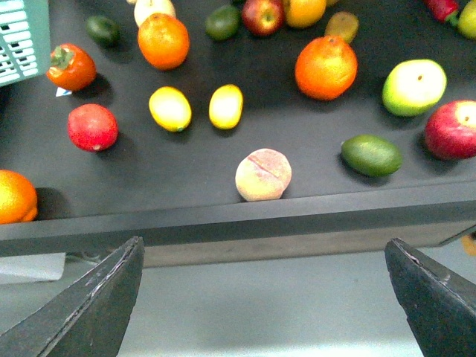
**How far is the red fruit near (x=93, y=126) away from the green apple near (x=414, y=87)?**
48.0 centimetres

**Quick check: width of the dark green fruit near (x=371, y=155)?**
5.7 centimetres

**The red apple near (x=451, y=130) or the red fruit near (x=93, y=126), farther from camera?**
The red fruit

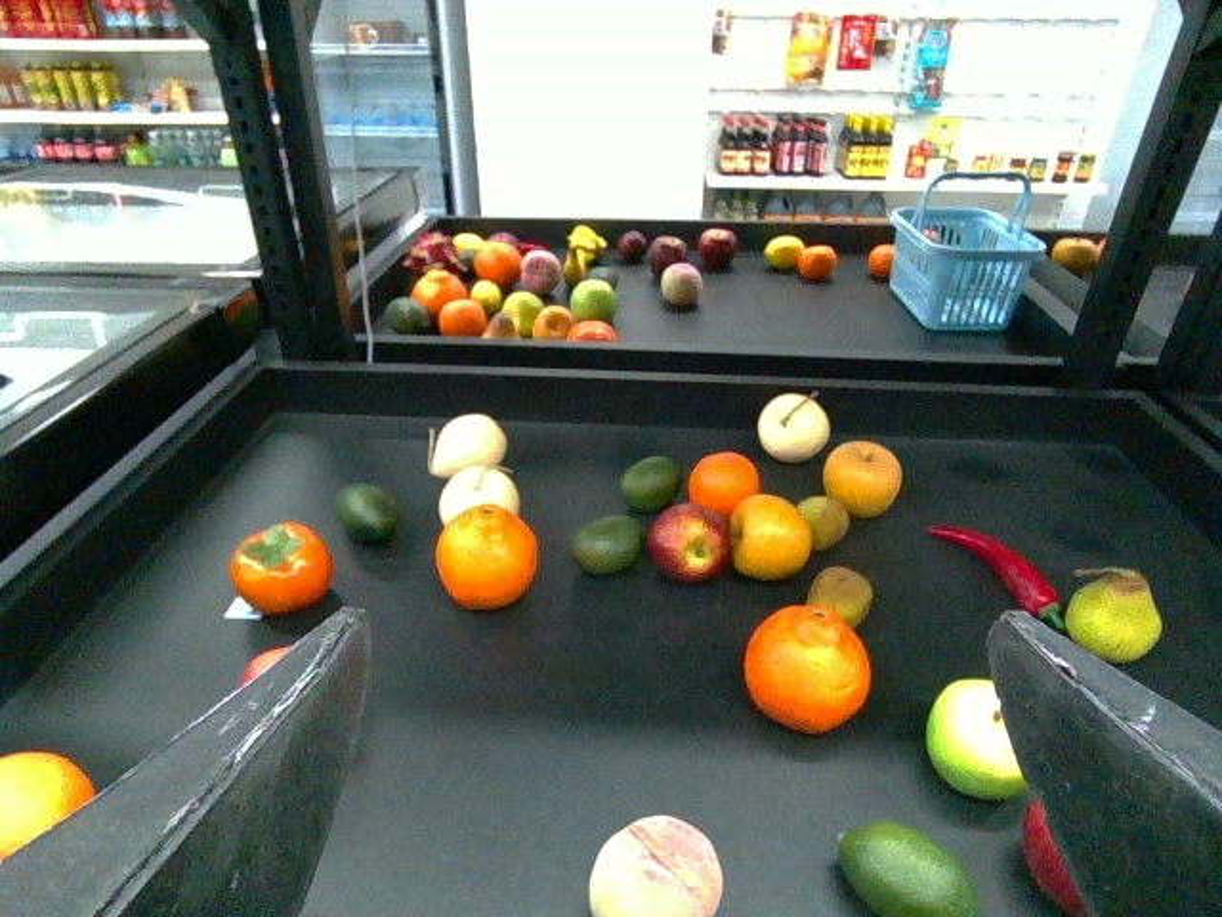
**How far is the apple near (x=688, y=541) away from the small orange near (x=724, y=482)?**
10.4 centimetres

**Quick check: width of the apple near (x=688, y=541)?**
8.1 centimetres

